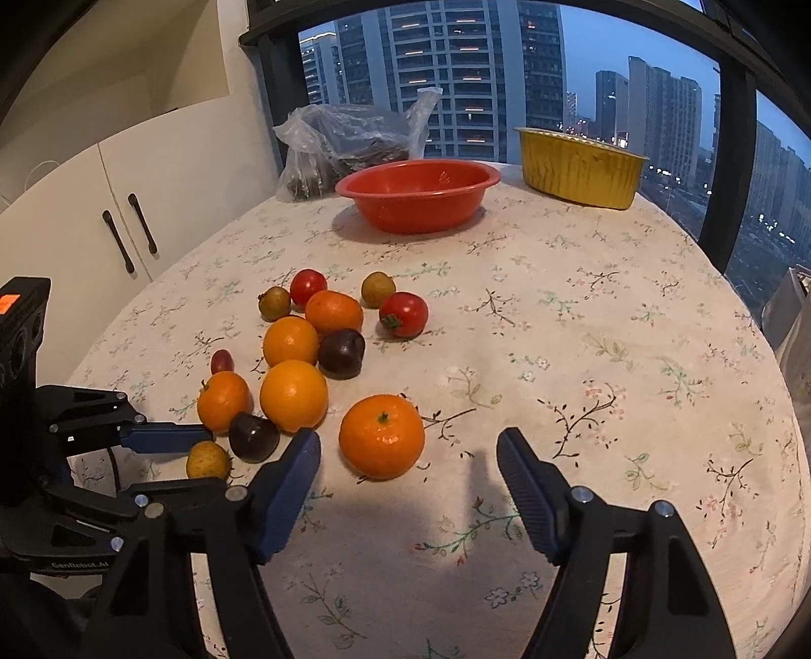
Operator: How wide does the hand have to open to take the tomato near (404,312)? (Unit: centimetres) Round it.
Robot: It's about 3 centimetres across.
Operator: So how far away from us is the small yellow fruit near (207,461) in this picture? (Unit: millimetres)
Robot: Its depth is about 133 millimetres.
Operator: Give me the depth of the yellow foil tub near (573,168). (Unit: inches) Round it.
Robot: It's about 14 inches away.
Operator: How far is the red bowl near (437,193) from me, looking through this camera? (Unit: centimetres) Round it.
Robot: About 26 centimetres from the camera.
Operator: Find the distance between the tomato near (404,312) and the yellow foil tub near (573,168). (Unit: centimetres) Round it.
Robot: Approximately 37 centimetres.
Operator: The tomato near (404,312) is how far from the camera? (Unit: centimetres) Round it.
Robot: Somewhere near 19 centimetres.
